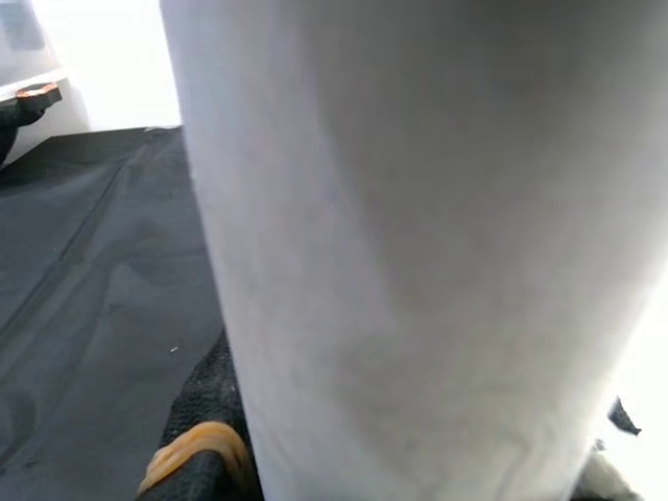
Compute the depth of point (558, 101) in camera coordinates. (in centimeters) 4.3 centimeters
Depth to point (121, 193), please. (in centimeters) 43.2 centimeters
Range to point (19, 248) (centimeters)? 35.1 centimeters
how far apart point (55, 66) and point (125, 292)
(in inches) 20.2 inches
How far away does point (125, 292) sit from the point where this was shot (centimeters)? 29.6 centimeters
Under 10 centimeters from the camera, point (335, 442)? Yes
